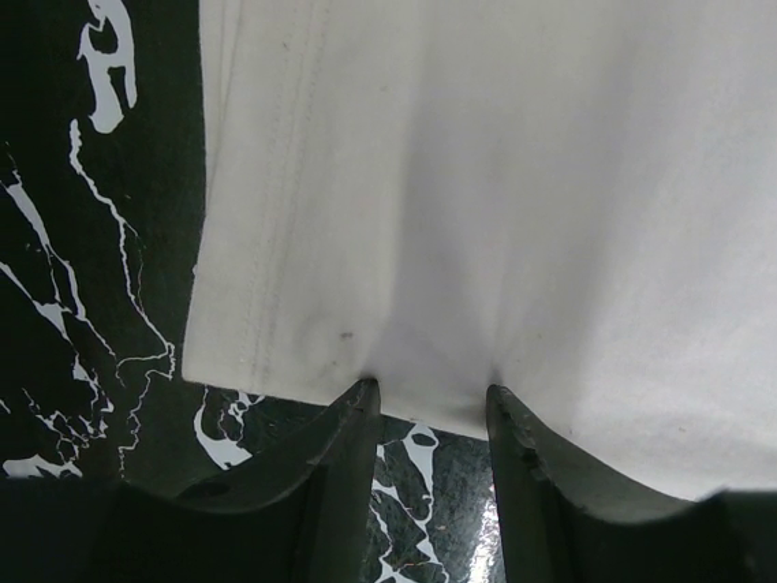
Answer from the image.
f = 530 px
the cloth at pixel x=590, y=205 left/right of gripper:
right
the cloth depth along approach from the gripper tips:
0.9in
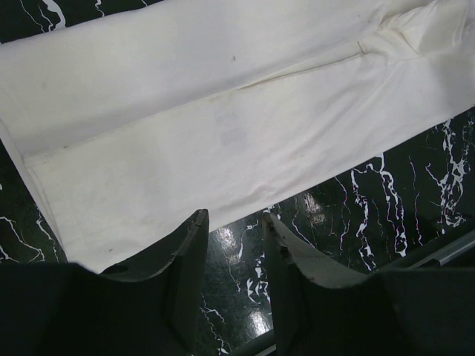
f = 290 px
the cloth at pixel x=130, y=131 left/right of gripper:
left
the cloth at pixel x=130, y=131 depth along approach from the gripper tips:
5.5in
